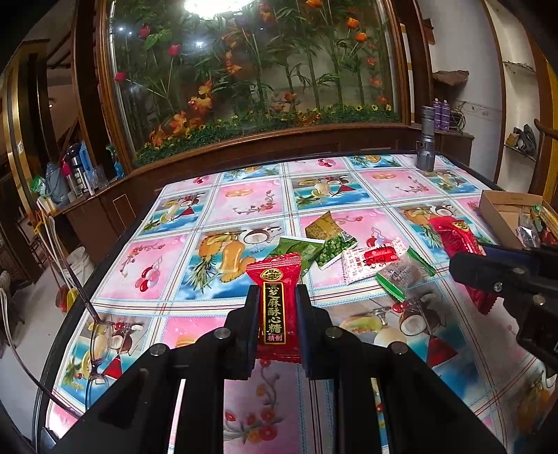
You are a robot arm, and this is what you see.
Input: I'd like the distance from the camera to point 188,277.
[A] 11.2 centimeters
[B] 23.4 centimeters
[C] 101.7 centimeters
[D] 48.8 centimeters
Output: [B]
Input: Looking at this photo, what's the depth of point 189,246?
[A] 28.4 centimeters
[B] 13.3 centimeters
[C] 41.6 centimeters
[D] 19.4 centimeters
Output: [A]
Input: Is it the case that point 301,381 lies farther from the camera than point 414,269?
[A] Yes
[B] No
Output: [B]
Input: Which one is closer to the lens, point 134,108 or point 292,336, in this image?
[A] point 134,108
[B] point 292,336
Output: [B]
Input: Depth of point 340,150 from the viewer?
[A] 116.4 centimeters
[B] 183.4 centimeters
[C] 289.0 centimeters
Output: [A]
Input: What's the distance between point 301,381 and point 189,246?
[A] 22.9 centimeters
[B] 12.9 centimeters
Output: [A]
